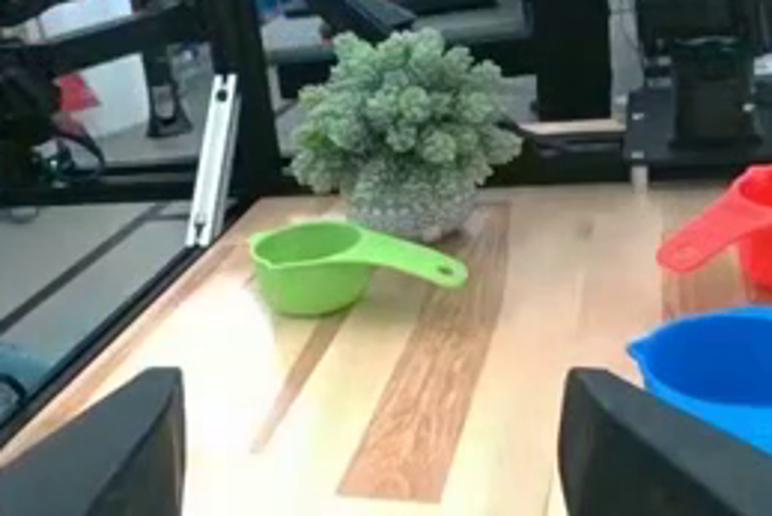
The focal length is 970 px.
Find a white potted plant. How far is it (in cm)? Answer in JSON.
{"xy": [403, 135], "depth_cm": 61.4}
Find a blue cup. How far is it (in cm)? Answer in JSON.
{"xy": [746, 365], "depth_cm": 39.3}
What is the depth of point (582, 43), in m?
1.273
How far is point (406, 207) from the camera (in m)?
0.647
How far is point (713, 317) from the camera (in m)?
0.397
